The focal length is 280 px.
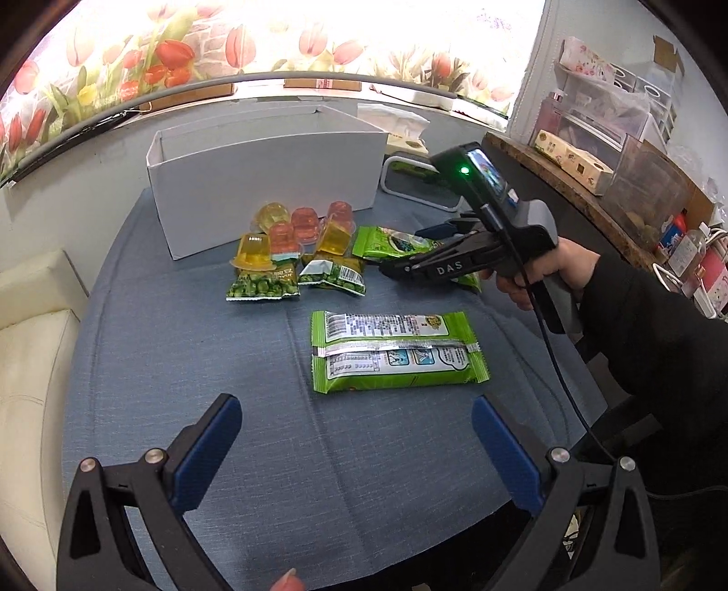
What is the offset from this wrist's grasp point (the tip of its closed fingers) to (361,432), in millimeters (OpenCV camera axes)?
(2, 51, 61)

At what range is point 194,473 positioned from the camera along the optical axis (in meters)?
0.065

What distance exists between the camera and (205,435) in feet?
0.252

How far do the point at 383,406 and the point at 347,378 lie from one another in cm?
3.6

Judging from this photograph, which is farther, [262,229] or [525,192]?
[525,192]

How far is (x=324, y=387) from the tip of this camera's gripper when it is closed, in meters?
0.079

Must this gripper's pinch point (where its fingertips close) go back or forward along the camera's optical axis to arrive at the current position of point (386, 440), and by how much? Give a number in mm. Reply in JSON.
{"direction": "forward", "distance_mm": 60}

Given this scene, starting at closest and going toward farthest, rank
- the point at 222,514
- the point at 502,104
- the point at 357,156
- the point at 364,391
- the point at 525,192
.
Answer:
the point at 222,514, the point at 364,391, the point at 357,156, the point at 502,104, the point at 525,192

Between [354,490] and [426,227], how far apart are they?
0.344m

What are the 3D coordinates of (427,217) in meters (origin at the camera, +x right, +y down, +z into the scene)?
(0.104, -0.146, 0.400)

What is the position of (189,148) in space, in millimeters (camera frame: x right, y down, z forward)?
(-269, -261, 325)

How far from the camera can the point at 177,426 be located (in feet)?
0.546

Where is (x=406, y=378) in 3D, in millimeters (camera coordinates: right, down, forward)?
(36, 51, 213)

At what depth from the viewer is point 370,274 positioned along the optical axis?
29.8 centimetres

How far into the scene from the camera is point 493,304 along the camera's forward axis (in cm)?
30.0

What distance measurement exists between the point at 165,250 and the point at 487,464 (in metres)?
0.406

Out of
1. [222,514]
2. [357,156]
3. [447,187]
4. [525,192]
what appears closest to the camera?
[222,514]

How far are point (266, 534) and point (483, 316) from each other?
0.939 ft

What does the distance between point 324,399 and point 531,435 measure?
0.515 ft

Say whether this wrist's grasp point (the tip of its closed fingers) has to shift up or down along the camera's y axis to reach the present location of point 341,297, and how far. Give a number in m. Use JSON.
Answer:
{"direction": "up", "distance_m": 0.051}

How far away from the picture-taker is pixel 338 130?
1.254ft

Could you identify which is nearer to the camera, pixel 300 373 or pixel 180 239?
pixel 300 373

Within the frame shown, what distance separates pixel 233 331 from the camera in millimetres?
227

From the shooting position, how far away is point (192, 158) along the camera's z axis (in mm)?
200

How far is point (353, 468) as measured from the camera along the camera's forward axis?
0.173 meters

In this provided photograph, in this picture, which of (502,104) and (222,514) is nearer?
(222,514)

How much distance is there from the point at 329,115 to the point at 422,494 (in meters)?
0.524
